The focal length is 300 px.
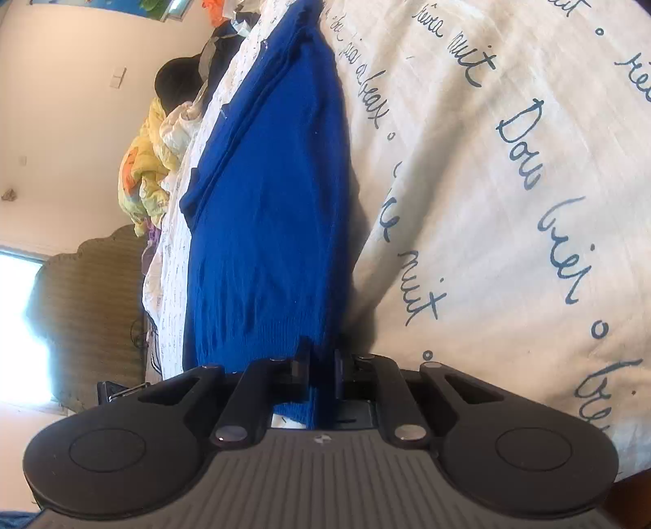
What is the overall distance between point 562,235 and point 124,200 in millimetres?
1428

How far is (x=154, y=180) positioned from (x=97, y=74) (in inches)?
60.76

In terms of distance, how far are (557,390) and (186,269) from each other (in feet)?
1.894

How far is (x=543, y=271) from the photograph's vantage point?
82 millimetres

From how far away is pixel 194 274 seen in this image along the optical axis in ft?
1.469

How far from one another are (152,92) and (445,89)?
243.2 cm

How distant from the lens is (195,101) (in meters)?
0.865

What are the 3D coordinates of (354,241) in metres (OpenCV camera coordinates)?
(0.018, -0.017, 0.166)

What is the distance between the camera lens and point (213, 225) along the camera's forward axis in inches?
15.81

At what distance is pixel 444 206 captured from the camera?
119mm

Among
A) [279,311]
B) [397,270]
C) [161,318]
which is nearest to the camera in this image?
[397,270]

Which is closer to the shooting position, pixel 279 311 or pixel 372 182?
pixel 372 182

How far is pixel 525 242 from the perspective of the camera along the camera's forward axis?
3.47 inches

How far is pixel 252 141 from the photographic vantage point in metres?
0.329

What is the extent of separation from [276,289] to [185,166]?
0.776 meters

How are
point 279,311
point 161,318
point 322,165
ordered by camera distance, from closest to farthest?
point 322,165
point 279,311
point 161,318

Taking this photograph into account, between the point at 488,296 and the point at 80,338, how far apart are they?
1.652 m

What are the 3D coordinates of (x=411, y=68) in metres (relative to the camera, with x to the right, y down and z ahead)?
(0.051, -0.116, 0.140)

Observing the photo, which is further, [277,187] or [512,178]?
[277,187]

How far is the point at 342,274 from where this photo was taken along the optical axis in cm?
15.8

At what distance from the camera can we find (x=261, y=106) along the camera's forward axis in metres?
0.324

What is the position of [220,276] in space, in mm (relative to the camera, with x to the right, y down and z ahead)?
(-120, 4, 345)

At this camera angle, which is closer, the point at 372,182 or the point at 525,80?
the point at 525,80
